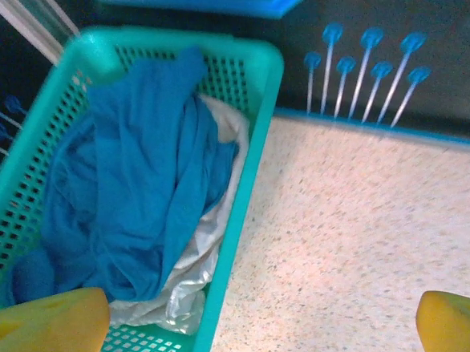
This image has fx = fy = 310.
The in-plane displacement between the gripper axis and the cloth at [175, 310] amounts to 3 inches left and 7 inches down.
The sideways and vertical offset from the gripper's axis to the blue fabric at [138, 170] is 5 inches left and 2 inches down.
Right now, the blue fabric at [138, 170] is 10 inches from the gripper tips.
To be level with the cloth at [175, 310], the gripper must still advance 6 inches.
